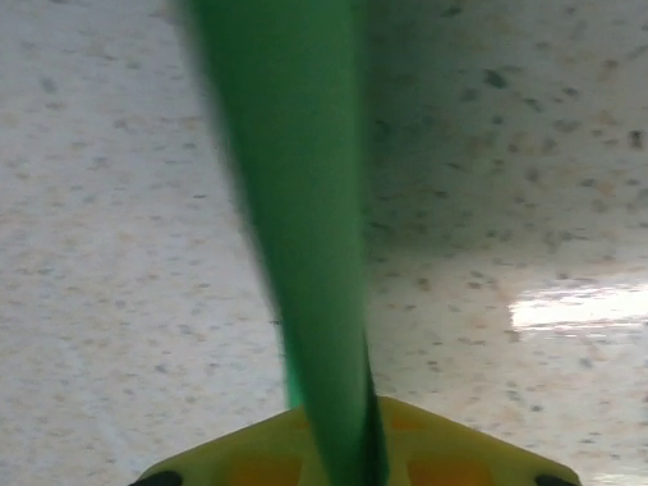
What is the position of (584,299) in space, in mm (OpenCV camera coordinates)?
(58, 13, 108)

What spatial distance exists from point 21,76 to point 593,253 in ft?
0.576

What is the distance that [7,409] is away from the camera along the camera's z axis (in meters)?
0.270

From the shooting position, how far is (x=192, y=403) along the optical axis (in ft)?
0.627

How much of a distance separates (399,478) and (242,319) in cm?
10.4

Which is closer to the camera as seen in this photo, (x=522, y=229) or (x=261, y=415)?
(x=522, y=229)

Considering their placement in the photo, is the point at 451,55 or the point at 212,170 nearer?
the point at 451,55

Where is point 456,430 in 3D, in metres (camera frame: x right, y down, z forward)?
(0.020, 0.028, 0.073)

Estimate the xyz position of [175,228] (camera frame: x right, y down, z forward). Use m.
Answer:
(-0.046, -0.005, 0.158)

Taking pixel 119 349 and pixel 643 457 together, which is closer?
pixel 643 457

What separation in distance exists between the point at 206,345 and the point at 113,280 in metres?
0.043

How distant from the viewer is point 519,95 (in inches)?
3.86

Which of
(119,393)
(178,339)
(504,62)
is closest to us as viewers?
(504,62)

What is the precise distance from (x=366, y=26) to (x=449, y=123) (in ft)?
0.091

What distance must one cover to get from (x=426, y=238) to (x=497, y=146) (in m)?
0.028

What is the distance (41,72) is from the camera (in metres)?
0.158

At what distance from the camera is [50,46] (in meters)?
0.152

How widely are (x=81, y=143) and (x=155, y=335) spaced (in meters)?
0.071

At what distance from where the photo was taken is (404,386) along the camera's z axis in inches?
5.56

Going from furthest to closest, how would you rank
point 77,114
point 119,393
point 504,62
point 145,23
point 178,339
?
1. point 119,393
2. point 178,339
3. point 77,114
4. point 145,23
5. point 504,62

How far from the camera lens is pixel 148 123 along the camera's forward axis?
0.479 ft

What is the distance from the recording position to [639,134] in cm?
9.1

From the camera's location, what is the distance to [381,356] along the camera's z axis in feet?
0.460
